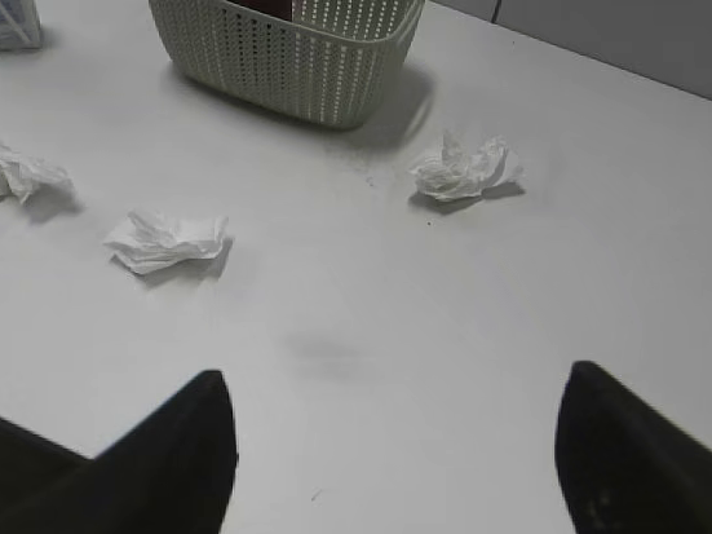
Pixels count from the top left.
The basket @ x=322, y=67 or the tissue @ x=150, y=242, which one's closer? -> Going with the tissue.
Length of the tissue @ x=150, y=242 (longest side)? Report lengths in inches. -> My estimate is 2.8 in.
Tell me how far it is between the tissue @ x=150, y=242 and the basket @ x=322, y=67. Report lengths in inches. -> I get 7.0 in.
